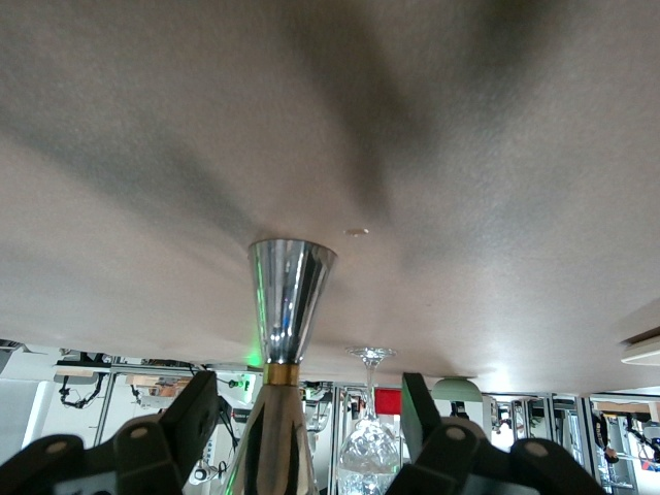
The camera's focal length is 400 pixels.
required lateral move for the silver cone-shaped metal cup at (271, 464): left
